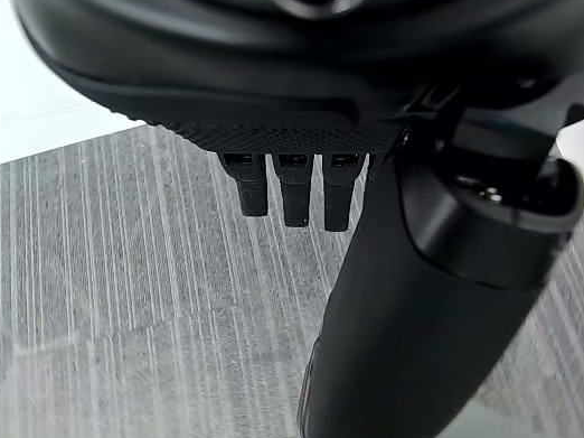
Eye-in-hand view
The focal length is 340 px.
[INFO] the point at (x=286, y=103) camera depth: 60mm.
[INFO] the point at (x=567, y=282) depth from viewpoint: 516mm.
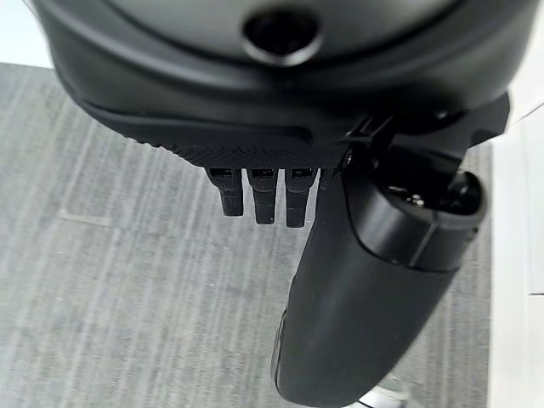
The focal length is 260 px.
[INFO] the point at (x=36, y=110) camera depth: 642mm.
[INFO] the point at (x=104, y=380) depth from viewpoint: 532mm.
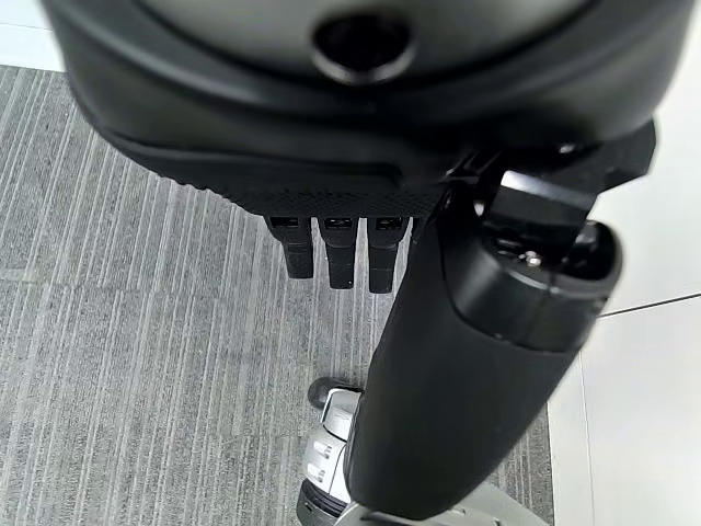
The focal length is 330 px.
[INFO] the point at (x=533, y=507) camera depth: 586mm.
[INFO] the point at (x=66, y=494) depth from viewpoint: 484mm.
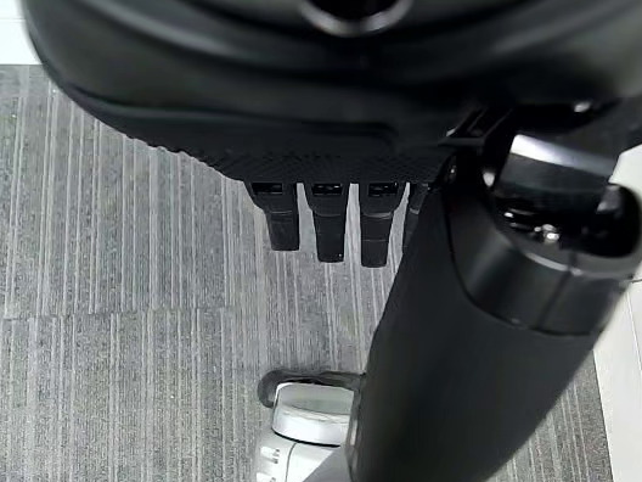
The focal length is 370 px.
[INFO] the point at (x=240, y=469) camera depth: 548mm.
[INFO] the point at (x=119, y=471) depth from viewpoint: 543mm.
